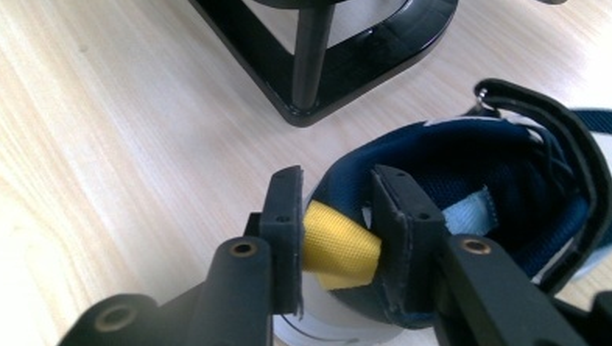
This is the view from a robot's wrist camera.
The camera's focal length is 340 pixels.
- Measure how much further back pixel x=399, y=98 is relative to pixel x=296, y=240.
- 162 mm.
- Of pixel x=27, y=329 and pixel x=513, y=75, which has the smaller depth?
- Pixel x=27, y=329.
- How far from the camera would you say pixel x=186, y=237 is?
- 186 mm.
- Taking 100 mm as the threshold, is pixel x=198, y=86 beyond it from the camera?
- Yes.
